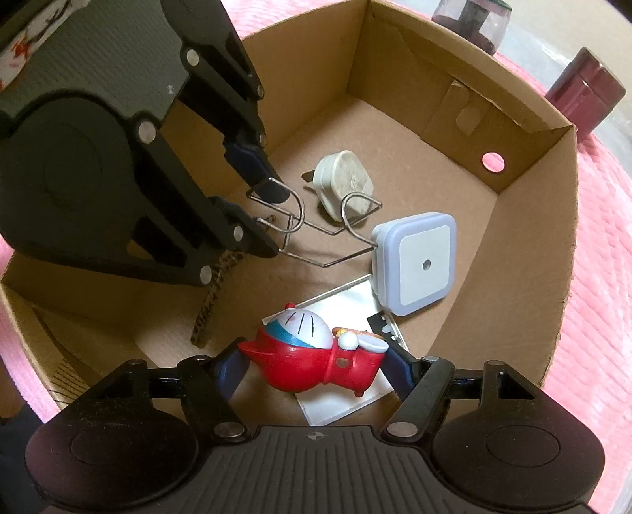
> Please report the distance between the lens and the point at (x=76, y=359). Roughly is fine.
roughly 9 centimeters
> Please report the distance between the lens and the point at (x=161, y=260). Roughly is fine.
roughly 9 centimeters
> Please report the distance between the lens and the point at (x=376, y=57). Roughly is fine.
roughly 22 centimeters
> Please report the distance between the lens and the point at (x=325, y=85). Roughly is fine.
roughly 24 centimeters
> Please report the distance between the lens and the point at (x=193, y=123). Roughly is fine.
roughly 14 centimeters
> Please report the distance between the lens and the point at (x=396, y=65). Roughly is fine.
roughly 22 centimeters
